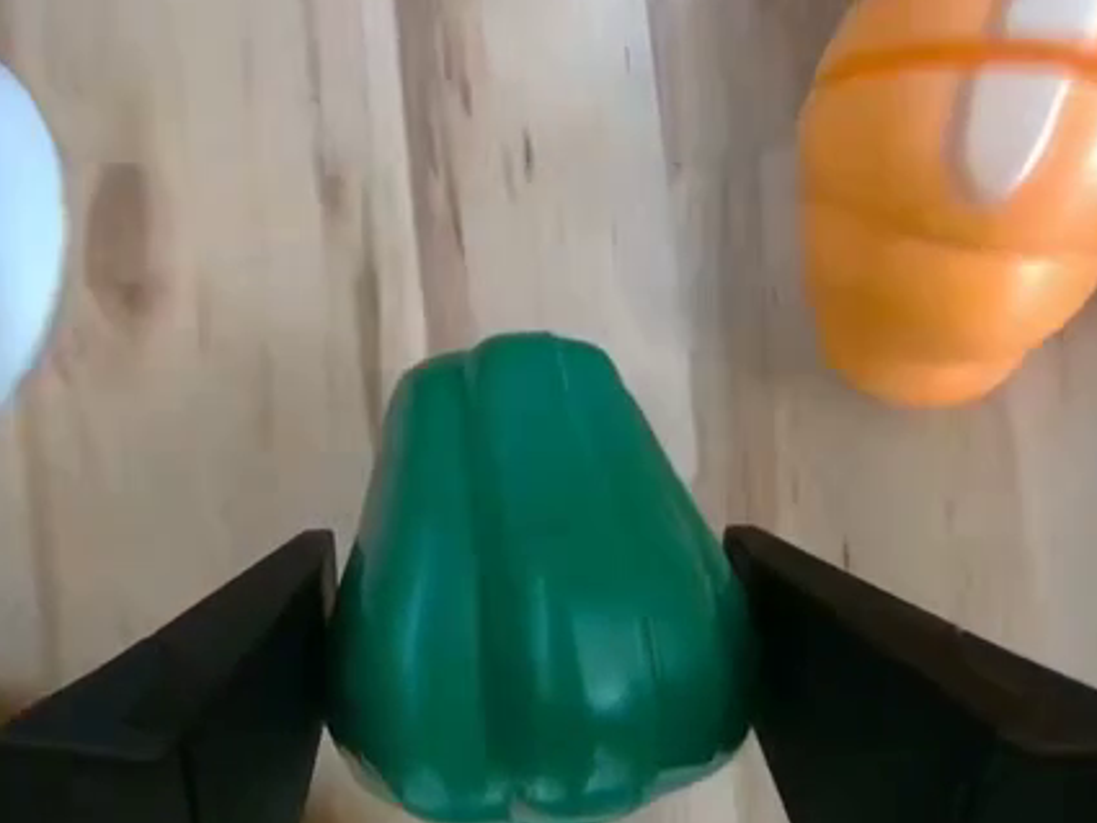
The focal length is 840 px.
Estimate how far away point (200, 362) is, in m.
0.17
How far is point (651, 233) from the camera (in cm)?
13.7
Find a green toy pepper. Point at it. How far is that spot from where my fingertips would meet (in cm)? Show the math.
Where the fingertips would meet: at (541, 564), depth: about 10.9 cm
Green toy pepper: at (543, 641), depth: about 8.0 cm
Ahead = object depth - fingertip depth = 8.0 - 10.9 = -2.9 cm
Right of the fingertips: about -0.3 cm
Down from the fingertips: about 0.2 cm
Distance = sqrt(ahead^2 + right^2 + down^2) = sqrt((-2.9)^2 + (-0.3)^2 + 0.2^2) = 2.9 cm
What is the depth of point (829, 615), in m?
0.08
